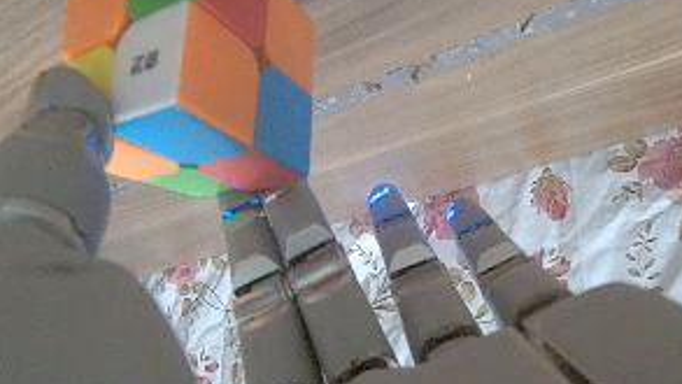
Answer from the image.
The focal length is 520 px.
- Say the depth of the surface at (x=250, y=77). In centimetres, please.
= 13.1
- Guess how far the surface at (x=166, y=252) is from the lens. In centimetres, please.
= 60.1
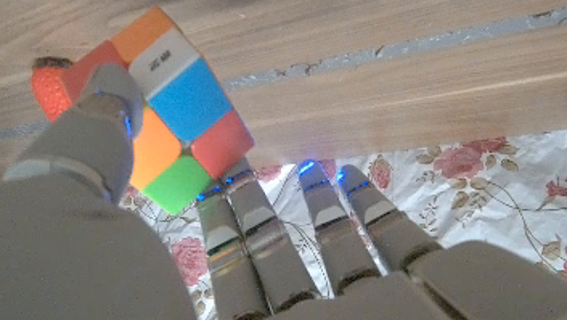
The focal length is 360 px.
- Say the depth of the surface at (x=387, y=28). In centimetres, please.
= 27.1
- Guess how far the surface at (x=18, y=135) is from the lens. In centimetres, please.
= 44.6
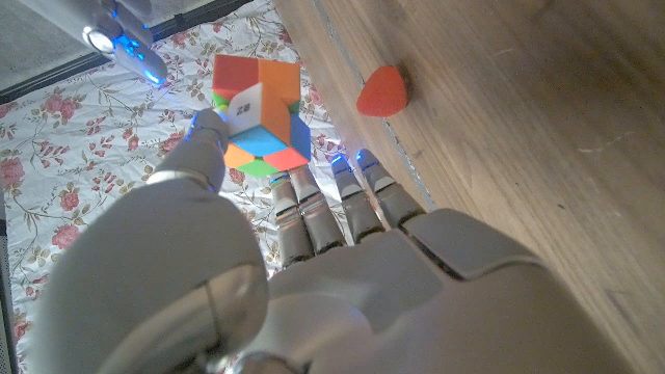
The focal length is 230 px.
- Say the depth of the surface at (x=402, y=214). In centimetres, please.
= 10.2
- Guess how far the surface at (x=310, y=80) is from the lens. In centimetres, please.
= 60.7
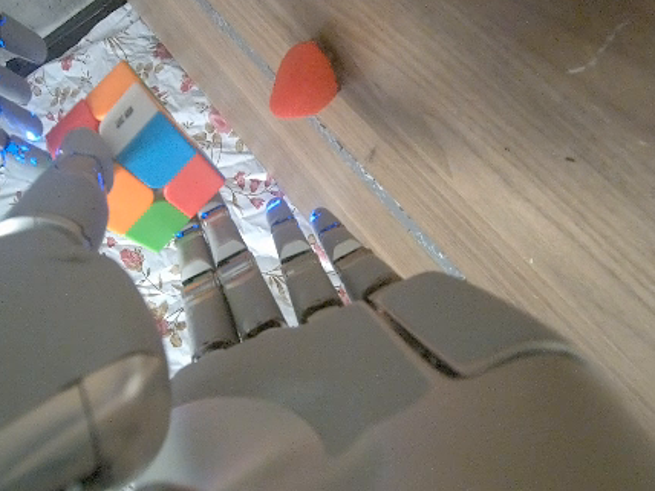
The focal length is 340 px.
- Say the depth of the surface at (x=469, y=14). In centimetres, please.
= 14.4
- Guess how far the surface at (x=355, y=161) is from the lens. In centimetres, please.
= 29.3
